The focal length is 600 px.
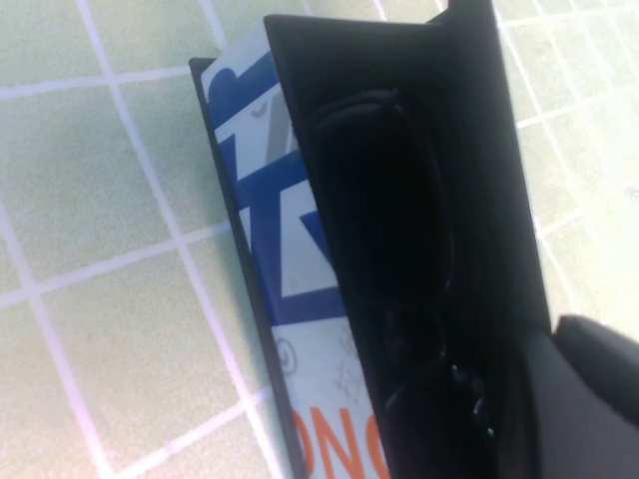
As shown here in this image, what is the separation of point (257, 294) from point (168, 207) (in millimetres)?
34

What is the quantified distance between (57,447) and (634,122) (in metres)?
0.35

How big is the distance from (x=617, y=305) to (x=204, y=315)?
0.22 meters

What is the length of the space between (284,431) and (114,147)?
0.09 m

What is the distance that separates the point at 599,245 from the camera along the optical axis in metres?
0.30

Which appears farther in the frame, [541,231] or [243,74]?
[541,231]

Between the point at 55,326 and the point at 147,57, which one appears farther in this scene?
the point at 147,57

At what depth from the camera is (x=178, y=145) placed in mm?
172

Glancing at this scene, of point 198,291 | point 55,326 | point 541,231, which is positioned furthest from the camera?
point 541,231

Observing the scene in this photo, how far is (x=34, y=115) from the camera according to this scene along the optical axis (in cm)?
15.1

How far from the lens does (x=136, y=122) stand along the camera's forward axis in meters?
0.17

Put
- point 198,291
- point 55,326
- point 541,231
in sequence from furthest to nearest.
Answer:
point 541,231 → point 198,291 → point 55,326

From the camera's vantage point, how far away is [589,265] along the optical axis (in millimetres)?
287

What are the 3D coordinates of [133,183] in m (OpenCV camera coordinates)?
(-0.049, -0.018, 0.161)

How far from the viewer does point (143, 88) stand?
0.558 ft

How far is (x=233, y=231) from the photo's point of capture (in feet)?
0.57

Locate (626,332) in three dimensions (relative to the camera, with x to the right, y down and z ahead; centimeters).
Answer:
(14.4, 3.8, 28.6)

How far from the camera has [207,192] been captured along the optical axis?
0.17m

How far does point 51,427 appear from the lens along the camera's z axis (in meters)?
0.14

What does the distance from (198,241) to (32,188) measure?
4.3cm

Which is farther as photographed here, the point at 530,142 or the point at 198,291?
the point at 530,142

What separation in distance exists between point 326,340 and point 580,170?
8.28 inches

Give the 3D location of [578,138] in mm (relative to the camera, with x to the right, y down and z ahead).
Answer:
(132, -58, 308)
